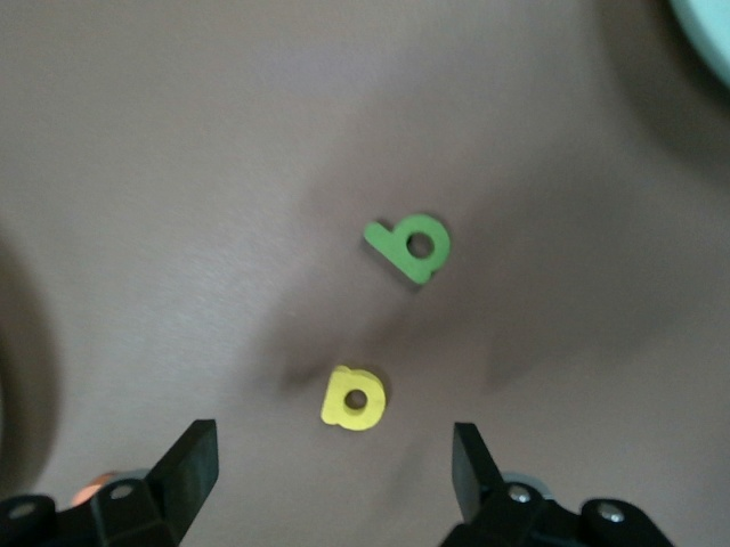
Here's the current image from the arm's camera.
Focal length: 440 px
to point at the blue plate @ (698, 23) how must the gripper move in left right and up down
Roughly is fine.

12 centimetres right, then 14 centimetres up

